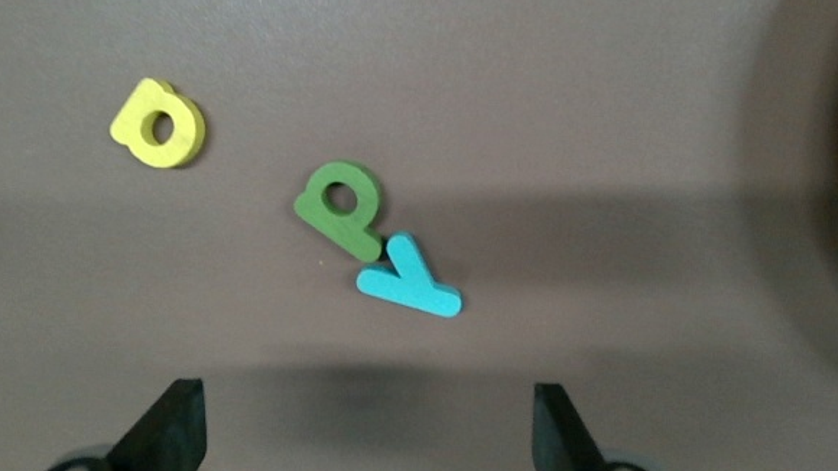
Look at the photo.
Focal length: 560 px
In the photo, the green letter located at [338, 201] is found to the left of the gripper.
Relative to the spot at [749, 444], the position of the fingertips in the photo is higher.
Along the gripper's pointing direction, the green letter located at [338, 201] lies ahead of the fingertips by 1 inch.
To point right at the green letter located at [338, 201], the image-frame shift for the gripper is up.
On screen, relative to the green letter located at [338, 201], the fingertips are lower.
